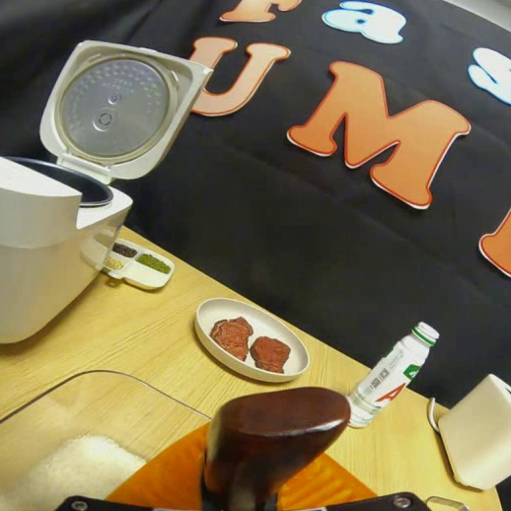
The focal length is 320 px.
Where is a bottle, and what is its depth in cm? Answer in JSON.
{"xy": [377, 390], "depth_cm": 40.3}
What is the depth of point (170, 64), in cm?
31.5
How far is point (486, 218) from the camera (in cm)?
56.4
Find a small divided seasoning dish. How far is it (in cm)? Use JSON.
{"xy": [136, 263], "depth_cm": 61.2}
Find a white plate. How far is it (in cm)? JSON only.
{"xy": [219, 308], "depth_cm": 58.9}
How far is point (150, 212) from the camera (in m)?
0.867
